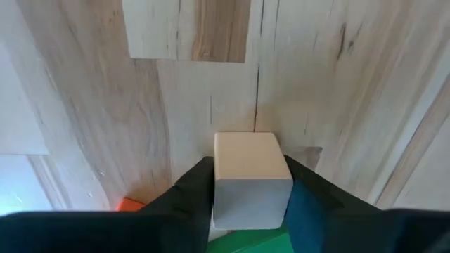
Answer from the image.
> I'd like the real length of the small pale wooden cube at (252, 178), please. I need it in millimeters. Roughly is fine.
Around 42 millimeters long.
> Can you estimate how wide the small pale wooden cube at (252, 178) actually is in millimeters? Roughly is fine.
I'd say 29 millimeters.
> i need the depth for the small pale wooden cube at (252, 178)
I need it in millimeters. Roughly is fine.
It's about 82 millimeters away.
